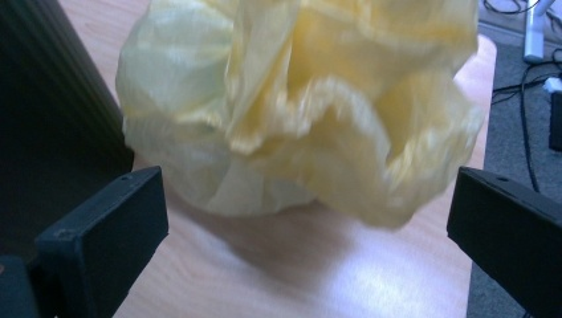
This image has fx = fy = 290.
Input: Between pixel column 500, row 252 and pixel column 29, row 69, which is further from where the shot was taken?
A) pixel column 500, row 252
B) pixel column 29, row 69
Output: B
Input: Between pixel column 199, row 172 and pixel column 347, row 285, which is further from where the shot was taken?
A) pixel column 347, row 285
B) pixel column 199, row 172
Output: A
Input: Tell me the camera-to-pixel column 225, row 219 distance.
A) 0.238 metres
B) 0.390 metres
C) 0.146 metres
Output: A
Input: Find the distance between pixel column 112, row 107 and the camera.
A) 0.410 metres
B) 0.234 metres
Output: B
